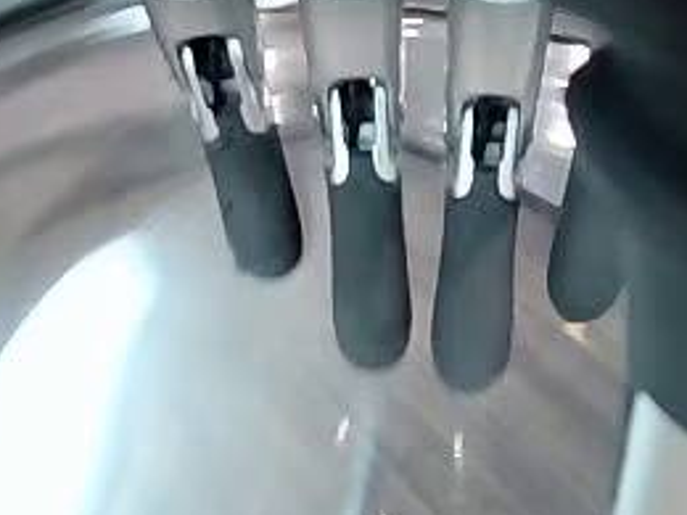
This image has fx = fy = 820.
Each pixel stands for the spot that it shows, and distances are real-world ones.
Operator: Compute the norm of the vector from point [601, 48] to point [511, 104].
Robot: 6.5cm
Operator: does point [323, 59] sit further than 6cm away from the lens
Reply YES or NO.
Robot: YES
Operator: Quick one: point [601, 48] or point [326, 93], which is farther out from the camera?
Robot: point [326, 93]
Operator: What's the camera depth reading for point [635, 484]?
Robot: 8.3cm
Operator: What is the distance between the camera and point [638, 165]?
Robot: 6.1cm
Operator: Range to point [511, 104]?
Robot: 12.9cm
